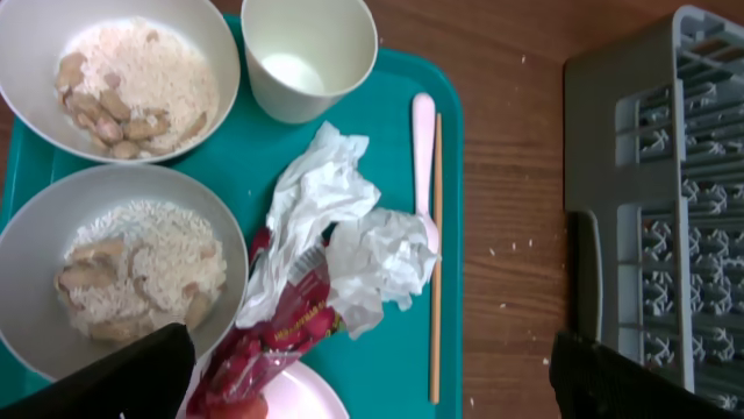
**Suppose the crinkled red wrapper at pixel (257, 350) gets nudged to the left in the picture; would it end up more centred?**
no

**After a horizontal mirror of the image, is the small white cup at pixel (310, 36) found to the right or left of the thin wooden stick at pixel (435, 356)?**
right

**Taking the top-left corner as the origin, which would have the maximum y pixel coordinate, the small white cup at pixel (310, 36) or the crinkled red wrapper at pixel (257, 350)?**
the crinkled red wrapper

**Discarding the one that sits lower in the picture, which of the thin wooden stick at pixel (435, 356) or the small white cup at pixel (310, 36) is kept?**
the small white cup

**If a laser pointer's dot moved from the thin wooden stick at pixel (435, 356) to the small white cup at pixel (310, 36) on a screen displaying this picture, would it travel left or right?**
left

